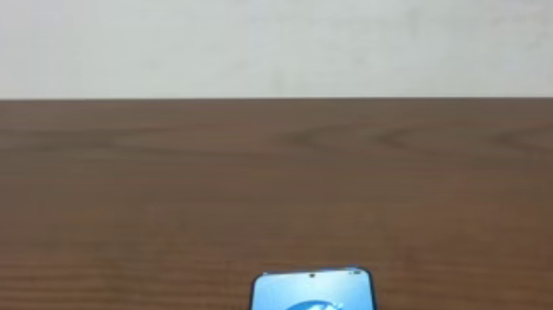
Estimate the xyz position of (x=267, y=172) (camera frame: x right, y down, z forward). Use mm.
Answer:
(-6, 16, 485)

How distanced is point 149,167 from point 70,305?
17.1cm

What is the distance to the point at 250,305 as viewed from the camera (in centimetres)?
34.5

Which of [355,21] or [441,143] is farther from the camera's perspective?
[355,21]

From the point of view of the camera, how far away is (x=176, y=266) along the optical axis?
38.6cm

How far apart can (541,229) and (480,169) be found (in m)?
0.09

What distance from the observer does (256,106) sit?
61.2 cm

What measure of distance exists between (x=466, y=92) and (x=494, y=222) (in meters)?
0.24

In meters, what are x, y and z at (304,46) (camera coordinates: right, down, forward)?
(0.032, -0.115, 0.599)

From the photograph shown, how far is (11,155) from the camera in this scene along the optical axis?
1.794 ft

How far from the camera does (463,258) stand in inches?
14.32

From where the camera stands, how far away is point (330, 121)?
56.6 cm

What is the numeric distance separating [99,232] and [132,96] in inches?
10.04

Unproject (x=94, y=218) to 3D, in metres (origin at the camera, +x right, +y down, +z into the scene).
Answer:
(-0.135, 0.049, 0.445)

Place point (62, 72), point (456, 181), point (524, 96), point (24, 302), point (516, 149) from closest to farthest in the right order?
1. point (24, 302)
2. point (456, 181)
3. point (516, 149)
4. point (524, 96)
5. point (62, 72)

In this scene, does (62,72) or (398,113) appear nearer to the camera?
(398,113)

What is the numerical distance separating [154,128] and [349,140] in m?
0.20

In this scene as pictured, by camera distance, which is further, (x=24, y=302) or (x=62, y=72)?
(x=62, y=72)

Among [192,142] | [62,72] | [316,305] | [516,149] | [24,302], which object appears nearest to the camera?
[316,305]

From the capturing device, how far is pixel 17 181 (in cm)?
50.4

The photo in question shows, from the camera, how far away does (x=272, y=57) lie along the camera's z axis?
609 mm

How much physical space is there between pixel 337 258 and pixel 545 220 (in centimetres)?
16.3

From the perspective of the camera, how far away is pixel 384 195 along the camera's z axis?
1.445 ft
